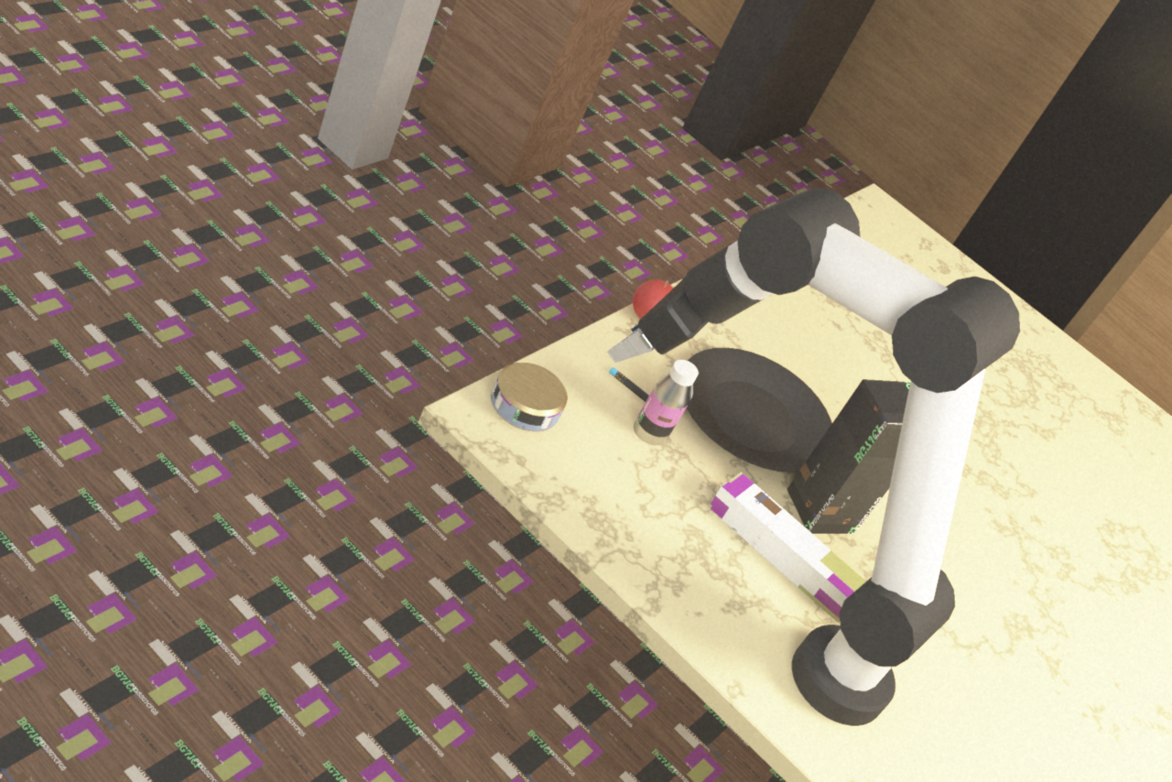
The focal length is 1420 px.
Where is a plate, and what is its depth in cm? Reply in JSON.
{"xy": [756, 408], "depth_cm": 181.2}
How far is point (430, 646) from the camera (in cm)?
240.5
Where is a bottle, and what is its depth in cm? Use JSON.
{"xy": [666, 404], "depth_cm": 165.3}
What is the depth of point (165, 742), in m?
2.110
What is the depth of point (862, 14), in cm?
394.0
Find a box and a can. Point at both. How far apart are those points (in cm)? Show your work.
Box: pixel (786, 544), depth ≈ 160.3 cm
Can: pixel (528, 396), depth ≈ 162.4 cm
Difference across the image ≈ 33.4 cm
Depth difference = 162.4 - 160.3 = 2.1 cm
Total distance = √(difference across the image² + depth difference²) = √(33.4² + 2.1²) = 33.5 cm
